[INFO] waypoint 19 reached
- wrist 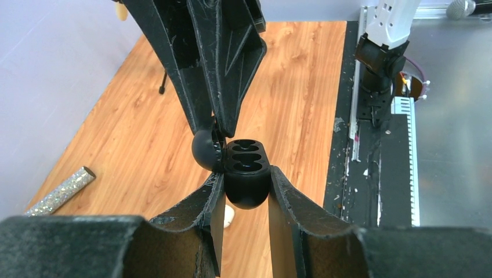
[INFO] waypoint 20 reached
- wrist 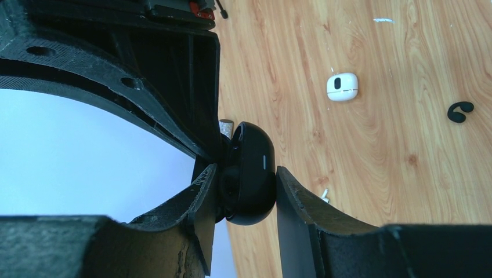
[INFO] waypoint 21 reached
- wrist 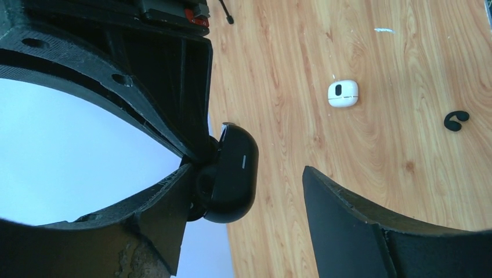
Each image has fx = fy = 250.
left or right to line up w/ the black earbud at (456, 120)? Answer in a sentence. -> The side of the gripper that the black earbud at (456, 120) is on is the right.
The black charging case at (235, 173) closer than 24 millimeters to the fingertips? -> Yes.
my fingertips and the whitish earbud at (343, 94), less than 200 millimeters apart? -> No.
